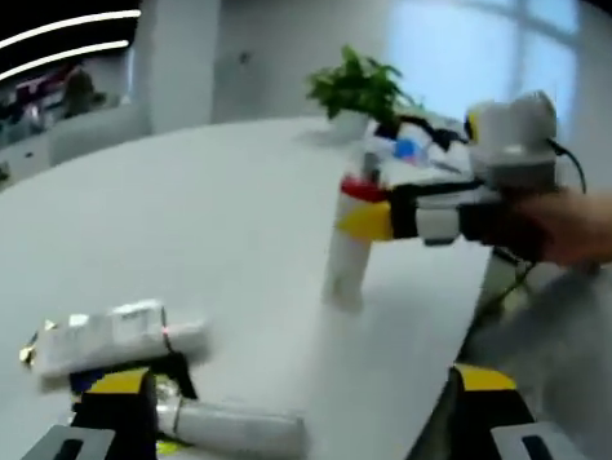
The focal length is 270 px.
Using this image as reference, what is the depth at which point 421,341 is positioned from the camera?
0.243 metres

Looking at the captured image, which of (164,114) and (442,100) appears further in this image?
(164,114)

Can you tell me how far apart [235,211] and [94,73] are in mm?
5385

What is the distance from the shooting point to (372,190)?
0.718 ft

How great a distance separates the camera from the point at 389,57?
1924mm

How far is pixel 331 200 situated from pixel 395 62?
2087mm

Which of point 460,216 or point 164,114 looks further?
point 164,114

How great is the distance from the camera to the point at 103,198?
1.455 feet

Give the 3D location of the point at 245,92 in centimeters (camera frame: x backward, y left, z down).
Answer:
(-293.8, 69.3, -166.0)

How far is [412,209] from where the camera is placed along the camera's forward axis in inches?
7.47

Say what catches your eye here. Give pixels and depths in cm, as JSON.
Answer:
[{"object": "flat white tube", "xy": [119, 331], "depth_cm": 17.6}, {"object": "potted plant", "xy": [358, 85], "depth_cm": 88.9}, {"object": "white table", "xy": [216, 208], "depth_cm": 44.0}]

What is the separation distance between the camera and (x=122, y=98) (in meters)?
3.044

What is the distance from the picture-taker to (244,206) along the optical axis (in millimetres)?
455

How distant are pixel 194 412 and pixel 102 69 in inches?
226.04

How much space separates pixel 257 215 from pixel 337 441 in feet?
1.129

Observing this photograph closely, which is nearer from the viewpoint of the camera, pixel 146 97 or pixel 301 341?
pixel 301 341

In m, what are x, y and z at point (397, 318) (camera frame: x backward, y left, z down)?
(-0.270, -0.098, 0.092)

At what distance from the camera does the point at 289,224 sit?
0.418 m
